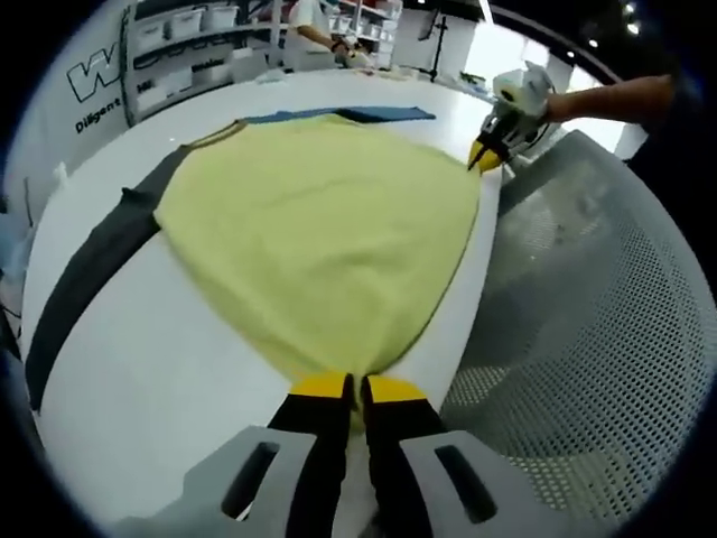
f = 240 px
Q1. Depth comparison between point (394, 141) and point (212, 222): which is farther?
A1. point (394, 141)

Q2. From the camera, how far is point (253, 303) in centimetres? Leave out the unit.
A2. 13.9

Q3. Estimate the distance between the camera and point (325, 222). Measure in centimetres. Leave out the unit.
A3. 19.1

Q4. Check: point (499, 275) nearer than 40 centimeters to camera? Reply YES or NO.
A4. YES.

